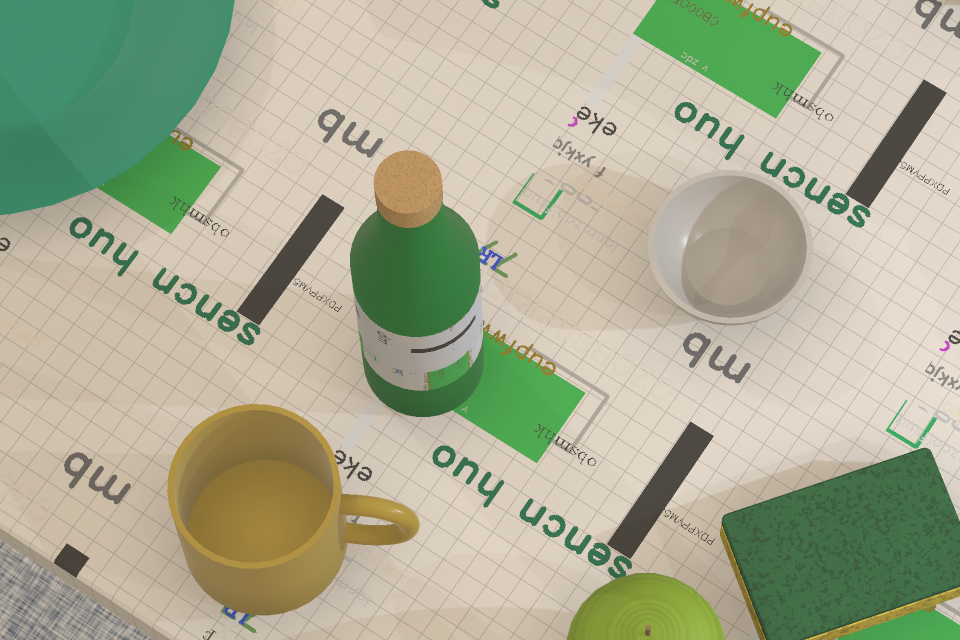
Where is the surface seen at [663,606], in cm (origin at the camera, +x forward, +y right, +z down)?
(176.7, 8.5, 13.3)

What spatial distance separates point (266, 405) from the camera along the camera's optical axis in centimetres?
179.3

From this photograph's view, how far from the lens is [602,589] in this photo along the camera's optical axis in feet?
5.859

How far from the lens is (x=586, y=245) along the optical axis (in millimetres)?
1903

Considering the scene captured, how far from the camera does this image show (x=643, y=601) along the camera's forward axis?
1.768 m

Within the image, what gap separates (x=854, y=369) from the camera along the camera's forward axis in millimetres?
1878

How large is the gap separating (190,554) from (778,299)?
31.8cm

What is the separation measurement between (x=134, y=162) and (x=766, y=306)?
322 millimetres

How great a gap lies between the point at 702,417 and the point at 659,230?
3.73 inches

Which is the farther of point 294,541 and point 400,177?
point 294,541

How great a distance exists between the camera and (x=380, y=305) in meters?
1.743

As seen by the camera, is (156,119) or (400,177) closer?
(400,177)

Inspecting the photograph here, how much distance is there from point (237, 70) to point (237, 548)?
0.839 feet

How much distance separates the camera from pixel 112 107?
192.3 centimetres

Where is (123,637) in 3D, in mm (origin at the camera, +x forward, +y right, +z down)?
(2620, -245, 219)

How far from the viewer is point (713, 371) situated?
6.165 feet

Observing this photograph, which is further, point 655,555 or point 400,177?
point 655,555
